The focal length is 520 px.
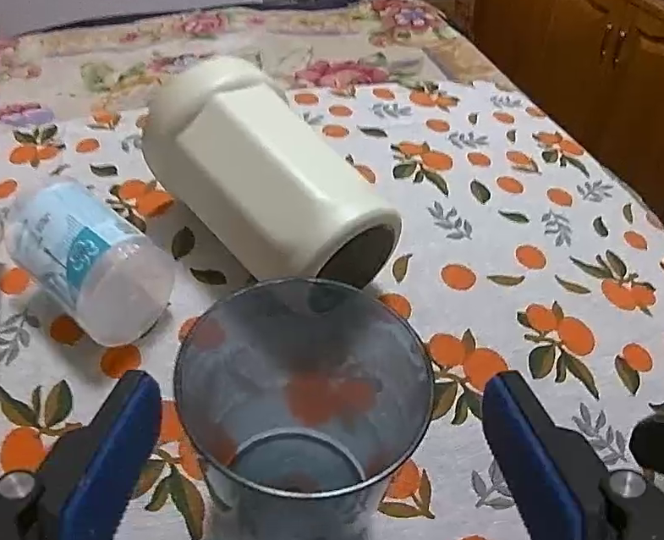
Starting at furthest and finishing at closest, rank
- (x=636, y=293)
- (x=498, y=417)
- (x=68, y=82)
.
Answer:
(x=68, y=82) > (x=636, y=293) > (x=498, y=417)

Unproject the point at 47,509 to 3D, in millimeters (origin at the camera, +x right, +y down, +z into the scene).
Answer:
(-46, 40, 69)

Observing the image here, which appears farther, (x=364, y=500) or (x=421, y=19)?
(x=421, y=19)

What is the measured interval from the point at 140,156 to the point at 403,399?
28.0 cm

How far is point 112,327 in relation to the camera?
22.2 cm

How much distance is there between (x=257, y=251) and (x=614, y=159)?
1522mm

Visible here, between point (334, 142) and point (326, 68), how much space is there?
0.767 meters

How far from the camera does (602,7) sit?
1.260m

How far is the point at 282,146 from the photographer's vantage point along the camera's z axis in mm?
235

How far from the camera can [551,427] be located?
9.2 cm

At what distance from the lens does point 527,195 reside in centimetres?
35.5

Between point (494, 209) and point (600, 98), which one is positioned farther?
point (600, 98)

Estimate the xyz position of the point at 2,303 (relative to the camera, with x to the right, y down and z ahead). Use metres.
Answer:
(-0.180, 0.021, 0.244)

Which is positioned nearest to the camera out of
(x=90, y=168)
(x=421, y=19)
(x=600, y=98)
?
(x=90, y=168)

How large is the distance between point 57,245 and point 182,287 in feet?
0.243

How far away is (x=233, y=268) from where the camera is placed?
28.0 centimetres

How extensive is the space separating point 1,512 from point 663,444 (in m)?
0.163

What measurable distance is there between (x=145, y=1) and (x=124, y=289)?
6.706 ft

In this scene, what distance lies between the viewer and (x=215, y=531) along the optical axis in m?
0.183

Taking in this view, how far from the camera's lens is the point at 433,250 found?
0.306 metres

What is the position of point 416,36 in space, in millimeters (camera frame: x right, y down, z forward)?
(212, -577, 1189)

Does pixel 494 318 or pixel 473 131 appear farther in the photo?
pixel 473 131

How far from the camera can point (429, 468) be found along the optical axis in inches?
8.28
